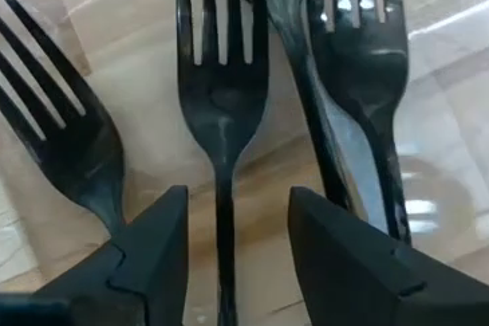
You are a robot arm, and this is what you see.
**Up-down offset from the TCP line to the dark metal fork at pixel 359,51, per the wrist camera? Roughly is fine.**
Up 4 centimetres.

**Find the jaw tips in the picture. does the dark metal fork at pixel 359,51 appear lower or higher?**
Higher.

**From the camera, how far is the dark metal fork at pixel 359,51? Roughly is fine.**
11 centimetres.

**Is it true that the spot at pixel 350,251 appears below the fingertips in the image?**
Yes.

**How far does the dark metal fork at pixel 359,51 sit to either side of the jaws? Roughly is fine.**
Right 3 centimetres.

